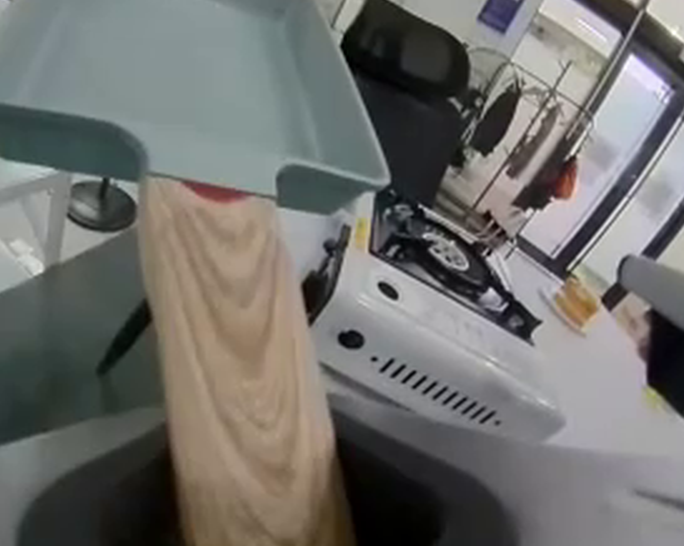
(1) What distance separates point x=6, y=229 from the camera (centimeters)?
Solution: Depth: 107.5 centimeters.
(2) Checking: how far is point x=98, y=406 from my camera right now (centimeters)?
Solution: 83.6 centimeters or so.
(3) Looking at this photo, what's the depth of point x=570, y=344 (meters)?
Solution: 0.729 meters, roughly.
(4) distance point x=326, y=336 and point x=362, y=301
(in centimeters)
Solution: I get 4.4 centimeters.
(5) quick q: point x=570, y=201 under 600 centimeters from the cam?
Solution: Yes.
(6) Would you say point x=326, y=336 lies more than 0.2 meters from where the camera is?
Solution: Yes.
